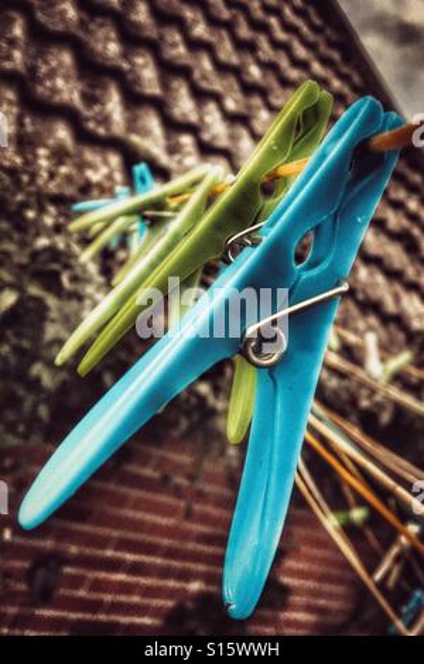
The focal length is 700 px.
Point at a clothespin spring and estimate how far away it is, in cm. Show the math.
Location: (279, 336)
Endpoints: (245, 356), (344, 280)
Size in pixels = sqrt((344 - 245)^2 + (356 - 280)^2) = 125 px
Real size: about 1.9 cm
Depth = focal length * real size / size in pixels = 700 * 1.9 / 125 = 10.6 cm
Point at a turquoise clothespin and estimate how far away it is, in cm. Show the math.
Location: (281, 386)
Endpoints: (31, 526), (383, 115)
Size in pixels = sqrt((383 - 31)^2 + (526 - 115)^2) = 541 px
Real size: about 8.1 cm
Depth = focal length * real size / size in pixels = 700 * 8.1 / 541 = 10.5 cm
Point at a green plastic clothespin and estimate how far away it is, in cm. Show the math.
Location: (224, 208)
Endpoints: (79, 372), (328, 95)
Size in pixels = sqrt((328 - 79)^2 + (372 - 95)^2) = 372 px
Real size: about 6.1 cm
Depth = focal length * real size / size in pixels = 700 * 6.1 / 372 = 11.5 cm
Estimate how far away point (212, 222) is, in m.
0.113
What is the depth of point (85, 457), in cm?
9.2
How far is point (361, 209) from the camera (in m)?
0.112
